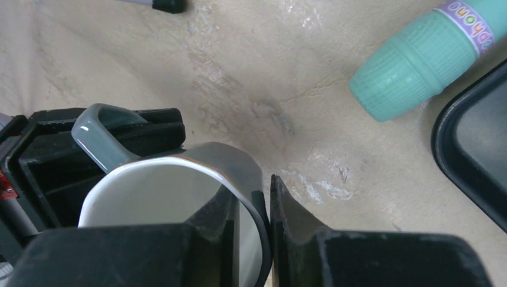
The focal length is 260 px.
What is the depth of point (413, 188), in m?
0.20
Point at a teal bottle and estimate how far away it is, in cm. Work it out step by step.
Position in the image: (430, 53)
Edges: (411, 22), (454, 80)
Size in pixels = √((454 − 411)² + (80 − 22)²) = 72 px
Actual size ≈ 4.0 cm
Depth = focal length × actual size / size in pixels = 260 × 4.0 / 72 = 14.4 cm
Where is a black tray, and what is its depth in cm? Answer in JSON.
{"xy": [469, 137], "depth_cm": 17.6}
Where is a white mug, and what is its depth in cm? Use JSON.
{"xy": [153, 191], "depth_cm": 13.4}
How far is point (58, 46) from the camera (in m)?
0.33
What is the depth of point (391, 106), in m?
0.16
